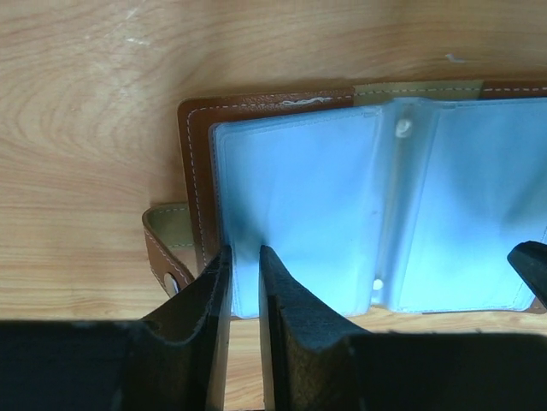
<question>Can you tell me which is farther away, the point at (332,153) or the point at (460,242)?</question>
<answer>The point at (460,242).</answer>
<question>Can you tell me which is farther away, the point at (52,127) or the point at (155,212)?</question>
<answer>The point at (155,212).</answer>
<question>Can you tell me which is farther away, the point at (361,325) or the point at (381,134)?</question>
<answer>The point at (361,325).</answer>
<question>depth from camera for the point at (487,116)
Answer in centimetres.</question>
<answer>Approximately 13 cm.</answer>
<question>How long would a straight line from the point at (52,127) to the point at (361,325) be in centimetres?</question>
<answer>Approximately 17 cm.</answer>
